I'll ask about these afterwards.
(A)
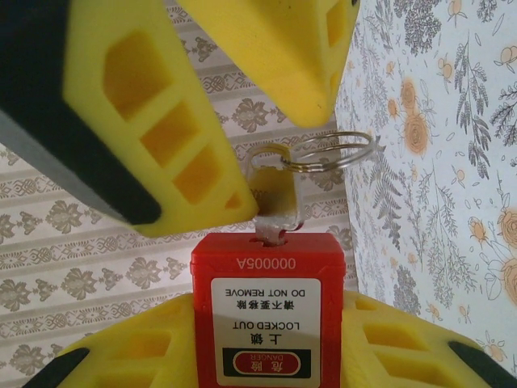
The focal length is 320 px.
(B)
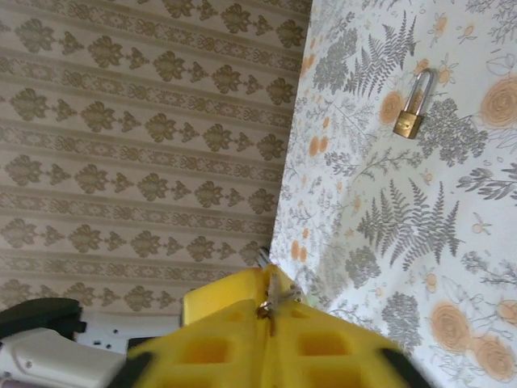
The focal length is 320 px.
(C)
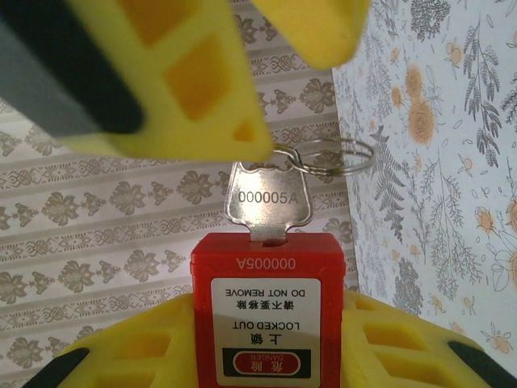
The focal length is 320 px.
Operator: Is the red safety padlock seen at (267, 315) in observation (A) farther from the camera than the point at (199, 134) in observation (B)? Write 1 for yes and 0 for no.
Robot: 0
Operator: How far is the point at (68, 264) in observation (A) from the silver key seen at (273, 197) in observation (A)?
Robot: 70.4 cm.
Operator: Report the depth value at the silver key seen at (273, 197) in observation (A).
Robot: 8.3 cm.
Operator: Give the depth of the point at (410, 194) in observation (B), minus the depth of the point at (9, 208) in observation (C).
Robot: -27.9 cm.
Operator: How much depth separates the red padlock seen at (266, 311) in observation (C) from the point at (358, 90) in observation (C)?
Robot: 39.2 cm.
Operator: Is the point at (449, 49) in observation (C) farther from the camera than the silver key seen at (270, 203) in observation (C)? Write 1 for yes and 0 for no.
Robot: 1
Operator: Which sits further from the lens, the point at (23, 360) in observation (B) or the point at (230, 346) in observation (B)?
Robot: The point at (23, 360) in observation (B).
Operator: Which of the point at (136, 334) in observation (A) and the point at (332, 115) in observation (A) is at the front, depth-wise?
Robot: The point at (136, 334) in observation (A).
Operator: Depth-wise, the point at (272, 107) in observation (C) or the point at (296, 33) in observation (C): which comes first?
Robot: The point at (296, 33) in observation (C).
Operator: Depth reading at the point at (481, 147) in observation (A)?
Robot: 24.3 cm.
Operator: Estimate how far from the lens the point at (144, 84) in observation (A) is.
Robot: 4.6 cm.
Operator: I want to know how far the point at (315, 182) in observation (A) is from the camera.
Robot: 64.9 cm.
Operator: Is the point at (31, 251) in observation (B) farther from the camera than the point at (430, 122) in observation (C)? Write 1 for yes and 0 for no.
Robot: 1
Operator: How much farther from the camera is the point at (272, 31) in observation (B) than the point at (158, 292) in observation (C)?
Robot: 11.6 cm.
